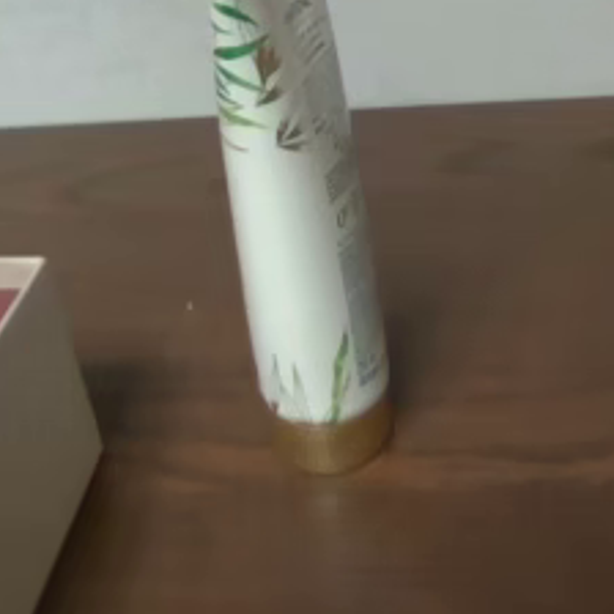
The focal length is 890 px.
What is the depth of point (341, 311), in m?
0.295
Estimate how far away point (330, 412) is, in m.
0.314
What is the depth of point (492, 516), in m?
0.307
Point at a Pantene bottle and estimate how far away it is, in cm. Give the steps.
Pixel: (297, 204)
Opposite edges: (229, 174), (354, 156)
Size in the image = sqrt((354 - 229)**2 + (174 - 156)**2) = 126 px
Real size ~ 4.1 cm
Depth = focal length * real size / size in the image = 890 * 4.1 / 126 = 29.0 cm
